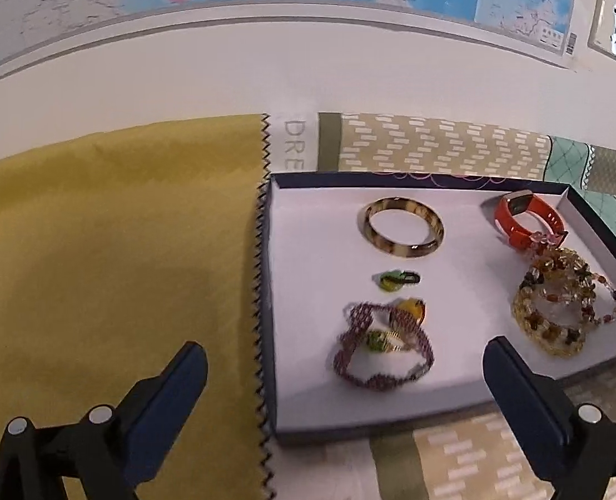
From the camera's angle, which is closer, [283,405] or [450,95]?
[283,405]

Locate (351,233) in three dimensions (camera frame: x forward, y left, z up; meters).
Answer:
(0.246, -0.032, 0.012)

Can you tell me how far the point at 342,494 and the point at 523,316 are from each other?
156mm

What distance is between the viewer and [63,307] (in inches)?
7.56

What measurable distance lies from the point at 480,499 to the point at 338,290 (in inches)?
5.77

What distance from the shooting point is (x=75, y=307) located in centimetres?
19.3

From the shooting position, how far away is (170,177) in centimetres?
30.8

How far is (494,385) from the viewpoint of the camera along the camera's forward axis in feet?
0.309

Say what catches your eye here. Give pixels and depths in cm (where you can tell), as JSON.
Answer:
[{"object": "orange watch", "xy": [508, 220], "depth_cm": 24.1}, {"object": "shallow tray", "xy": [267, 309], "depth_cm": 16.8}, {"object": "yellow cloth", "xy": [92, 281], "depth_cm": 21.1}, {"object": "purple bead bracelet", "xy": [358, 317]}, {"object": "tortoiseshell bangle", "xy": [404, 251]}, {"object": "small green clip", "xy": [397, 279], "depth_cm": 20.1}]

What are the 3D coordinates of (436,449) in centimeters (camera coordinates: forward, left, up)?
(13.7, -6.0, -9.8)

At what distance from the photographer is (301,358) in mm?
174

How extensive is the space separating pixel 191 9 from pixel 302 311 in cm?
27.3

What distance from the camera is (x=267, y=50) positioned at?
0.274 meters

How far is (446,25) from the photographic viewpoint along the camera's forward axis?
260 mm

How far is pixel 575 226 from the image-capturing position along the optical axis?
26.1 cm

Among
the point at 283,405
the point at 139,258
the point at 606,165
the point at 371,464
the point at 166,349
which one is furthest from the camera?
the point at 606,165

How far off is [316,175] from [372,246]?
0.228 ft

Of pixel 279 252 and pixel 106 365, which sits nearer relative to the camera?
pixel 106 365
